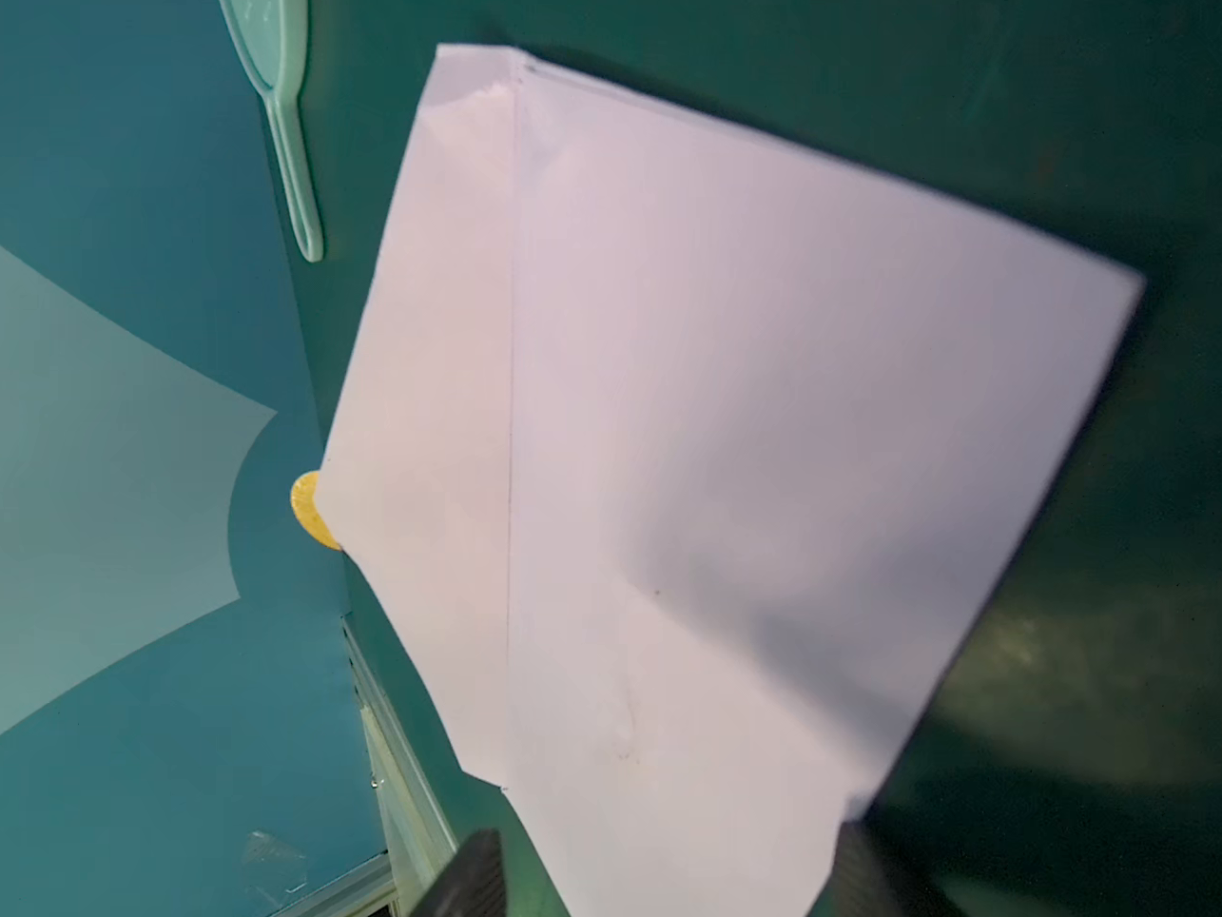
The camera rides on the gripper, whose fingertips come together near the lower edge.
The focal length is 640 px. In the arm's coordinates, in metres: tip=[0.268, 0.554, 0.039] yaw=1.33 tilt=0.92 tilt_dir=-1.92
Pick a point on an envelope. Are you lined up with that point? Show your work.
Envelope: at (725, 376)
Going straight down, the gripper lands at: (779, 792)
Gap right in the image ~ -0.015 m
Gap up in the image ~ 0.064 m
Image right, in the arm's axes = (cos(yaw), sin(yaw)) = (cos(1.33), sin(1.33)) = (0.238, 0.971)
Image up, in the arm's axes = (-sin(yaw), cos(yaw)) = (-0.971, 0.238)
Move = gap right * image right + gap up * image up = -0.015 * (0.238, 0.971) + 0.064 * (-0.971, 0.238) = (-0.066, 0.001) m
New position = tip + move = (0.268, 0.554) + (-0.066, 0.001) = (0.202, 0.555) m
Length of the move = sqrt((-0.066)**2 + 0.001**2) = 0.066 m
Lined up (within 0.02 m)? 0.066 >= 0.02, so no
